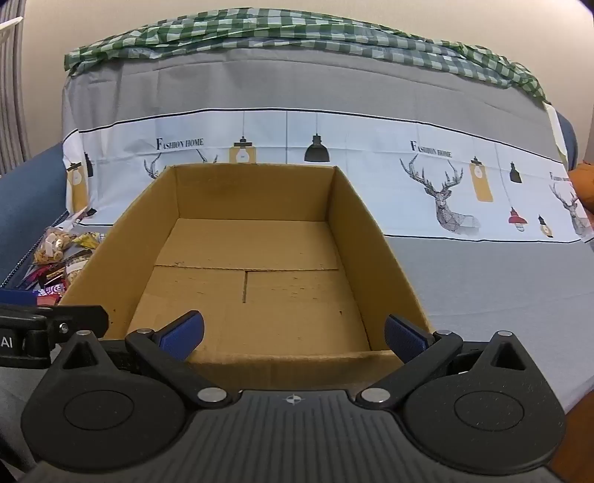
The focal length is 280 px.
viewer distance to the point at x=187, y=189 - 42.1 centimetres
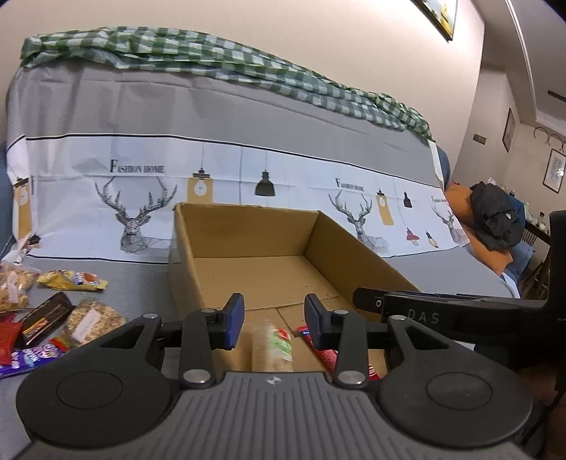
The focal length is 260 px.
viewer distance to the point at x=438, y=268 - 74.7 centimetres
